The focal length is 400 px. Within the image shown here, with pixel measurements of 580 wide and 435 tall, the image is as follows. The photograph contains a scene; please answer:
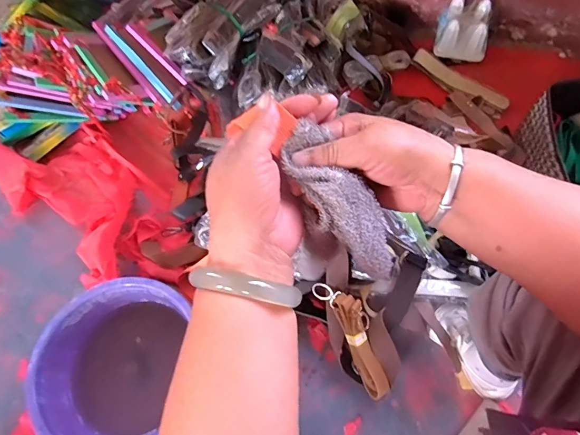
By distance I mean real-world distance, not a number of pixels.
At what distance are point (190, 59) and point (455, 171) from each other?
29.82 inches

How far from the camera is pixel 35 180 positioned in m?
0.951

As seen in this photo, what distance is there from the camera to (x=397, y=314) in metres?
0.693

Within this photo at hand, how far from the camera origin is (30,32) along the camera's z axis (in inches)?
36.49

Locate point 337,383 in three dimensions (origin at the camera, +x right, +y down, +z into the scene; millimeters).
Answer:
(90, 309, 732)

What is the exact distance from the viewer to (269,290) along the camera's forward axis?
253 mm

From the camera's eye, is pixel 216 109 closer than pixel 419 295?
No

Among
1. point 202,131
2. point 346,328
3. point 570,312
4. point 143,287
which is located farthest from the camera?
point 202,131

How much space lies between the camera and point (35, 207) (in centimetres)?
98.0

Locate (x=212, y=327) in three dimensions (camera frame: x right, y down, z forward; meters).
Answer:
(-0.045, 0.065, 0.238)

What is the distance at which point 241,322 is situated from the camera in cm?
24.0

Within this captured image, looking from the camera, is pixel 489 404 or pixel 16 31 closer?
pixel 489 404

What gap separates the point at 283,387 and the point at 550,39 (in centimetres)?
112.7

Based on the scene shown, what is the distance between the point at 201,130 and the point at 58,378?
0.544m

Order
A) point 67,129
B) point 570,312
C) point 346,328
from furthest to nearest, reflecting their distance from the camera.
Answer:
point 67,129 → point 346,328 → point 570,312

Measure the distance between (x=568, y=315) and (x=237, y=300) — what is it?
0.814 feet

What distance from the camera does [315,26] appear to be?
921mm

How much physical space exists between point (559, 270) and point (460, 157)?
0.360ft

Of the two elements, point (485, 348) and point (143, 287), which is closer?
point (485, 348)

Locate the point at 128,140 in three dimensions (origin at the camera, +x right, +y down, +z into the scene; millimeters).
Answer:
(-394, -189, 1013)

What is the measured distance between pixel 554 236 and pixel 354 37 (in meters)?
0.838

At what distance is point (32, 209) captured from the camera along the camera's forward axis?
0.978 m

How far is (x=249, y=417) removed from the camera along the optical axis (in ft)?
0.732
